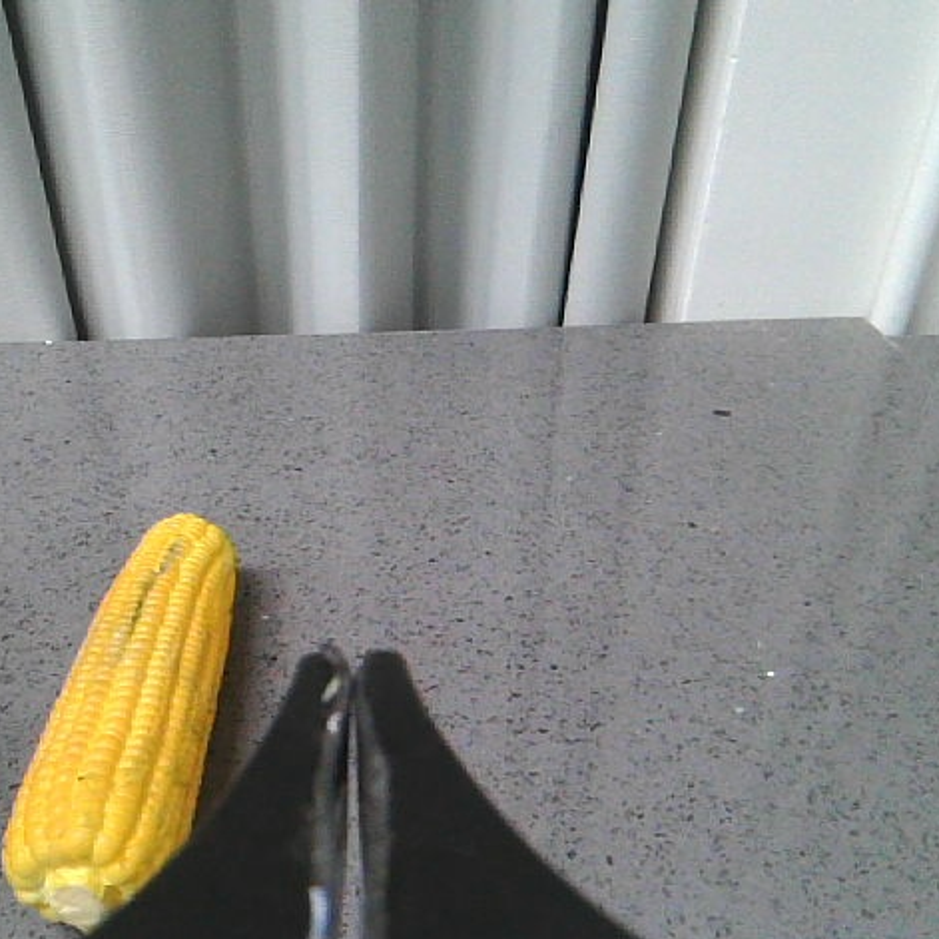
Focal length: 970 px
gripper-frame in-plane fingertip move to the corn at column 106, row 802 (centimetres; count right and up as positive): (-6.4, -10.8)
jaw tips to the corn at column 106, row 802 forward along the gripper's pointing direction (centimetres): 11.6
